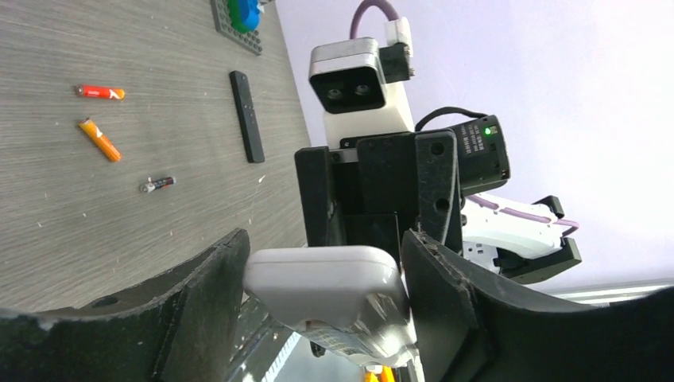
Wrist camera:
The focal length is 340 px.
the glossy orange battery at 87,125 side relative to gripper (left/right): Left
camera-to-glossy orange battery at 87,125 distance: 29.8 centimetres
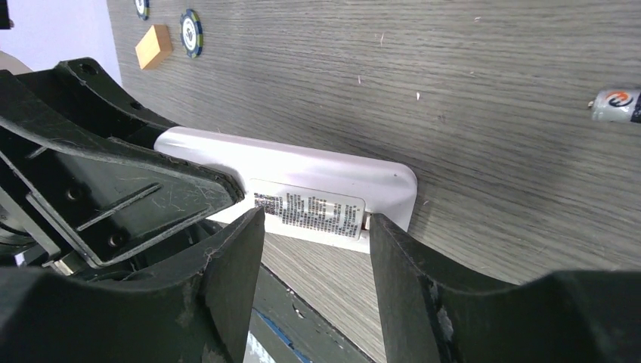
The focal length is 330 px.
the orange block side relative to gripper (left/right): Left
camera-to-orange block distance: 32.6 centimetres
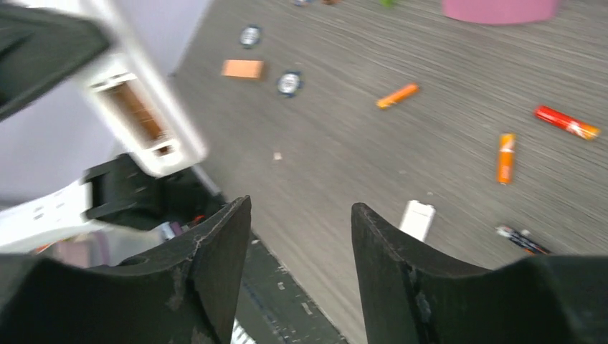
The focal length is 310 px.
the orange block at 239,68 side relative to gripper (left/right): Left
camera-to-glossy orange battery at 507,137 distance: 26.0 centimetres
